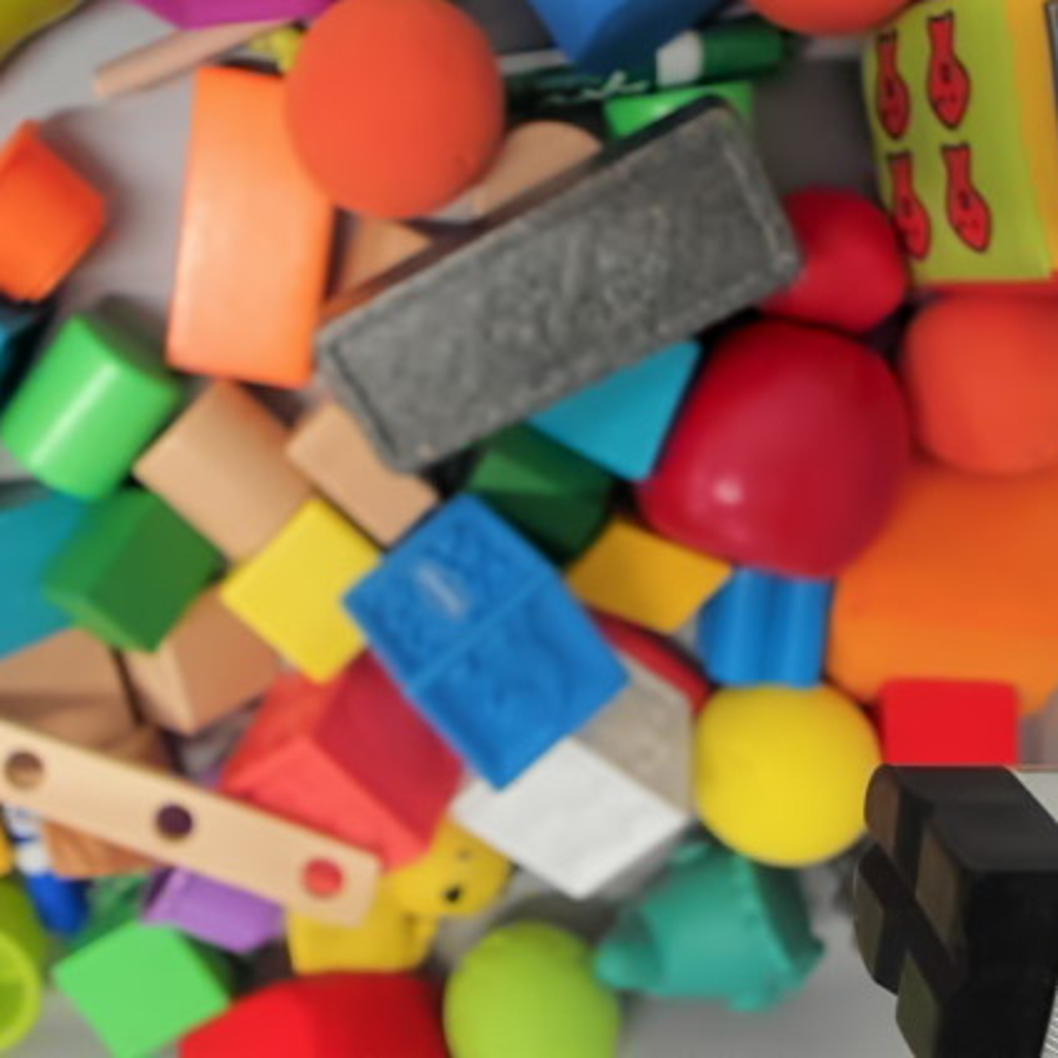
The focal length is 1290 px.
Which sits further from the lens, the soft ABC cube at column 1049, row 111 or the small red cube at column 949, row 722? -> small red cube
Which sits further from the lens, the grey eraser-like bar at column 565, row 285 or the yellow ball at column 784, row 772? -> yellow ball
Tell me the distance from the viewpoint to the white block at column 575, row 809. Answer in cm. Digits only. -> 39.6
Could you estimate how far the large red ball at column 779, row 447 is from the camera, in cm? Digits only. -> 35.3
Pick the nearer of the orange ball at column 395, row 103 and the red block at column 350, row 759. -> orange ball
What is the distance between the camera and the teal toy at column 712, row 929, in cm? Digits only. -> 42.4
